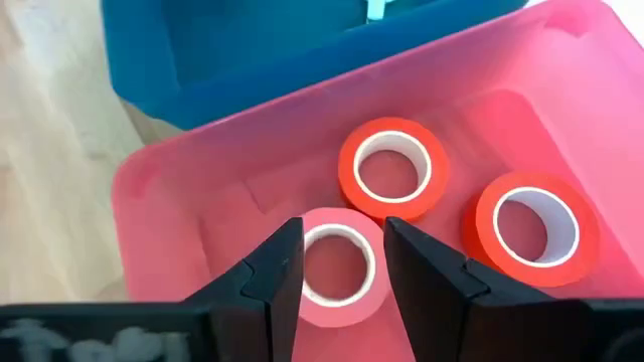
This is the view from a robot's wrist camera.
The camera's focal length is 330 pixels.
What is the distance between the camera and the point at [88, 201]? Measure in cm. approx. 22.3cm
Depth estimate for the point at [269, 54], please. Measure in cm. approx. 24.2cm
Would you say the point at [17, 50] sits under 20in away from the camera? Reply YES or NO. YES
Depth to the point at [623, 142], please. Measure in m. approx. 0.172m
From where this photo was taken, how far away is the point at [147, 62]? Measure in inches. approx. 8.1in
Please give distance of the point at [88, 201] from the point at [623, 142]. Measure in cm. approx. 32.6cm
